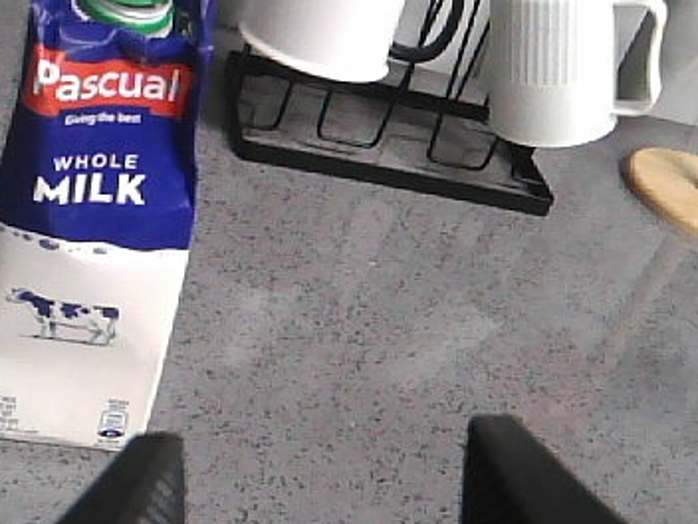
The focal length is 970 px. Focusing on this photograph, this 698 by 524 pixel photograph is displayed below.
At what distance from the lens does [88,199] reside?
1.040ft

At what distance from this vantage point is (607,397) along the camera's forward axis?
0.52 meters

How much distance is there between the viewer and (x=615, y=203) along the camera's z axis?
716 mm

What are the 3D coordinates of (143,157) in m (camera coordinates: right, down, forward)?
(-0.068, -0.034, 0.321)

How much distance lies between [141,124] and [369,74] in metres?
0.28

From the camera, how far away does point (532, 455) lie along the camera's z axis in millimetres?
105

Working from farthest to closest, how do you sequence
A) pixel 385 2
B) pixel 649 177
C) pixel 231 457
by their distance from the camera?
pixel 649 177, pixel 385 2, pixel 231 457

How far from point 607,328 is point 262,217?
0.21 meters

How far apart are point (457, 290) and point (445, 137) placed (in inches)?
7.54

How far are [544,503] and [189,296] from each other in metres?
0.41

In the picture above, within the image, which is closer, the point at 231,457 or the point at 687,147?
the point at 231,457

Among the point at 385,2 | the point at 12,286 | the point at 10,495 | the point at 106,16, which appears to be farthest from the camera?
the point at 385,2

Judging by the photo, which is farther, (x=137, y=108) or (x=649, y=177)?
(x=649, y=177)

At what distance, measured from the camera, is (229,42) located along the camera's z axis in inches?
29.51

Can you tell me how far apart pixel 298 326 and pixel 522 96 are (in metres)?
0.22

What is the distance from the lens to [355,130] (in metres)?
0.69

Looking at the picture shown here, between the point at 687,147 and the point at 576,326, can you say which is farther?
the point at 687,147

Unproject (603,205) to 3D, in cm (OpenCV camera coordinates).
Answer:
(18.6, -4.1, 71.1)

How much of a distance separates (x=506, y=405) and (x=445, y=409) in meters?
0.04

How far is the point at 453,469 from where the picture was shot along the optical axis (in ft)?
1.46

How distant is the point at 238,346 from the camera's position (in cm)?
46.8

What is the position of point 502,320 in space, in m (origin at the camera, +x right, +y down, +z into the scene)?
(0.088, 0.033, 0.554)

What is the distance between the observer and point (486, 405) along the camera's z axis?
19.31 inches
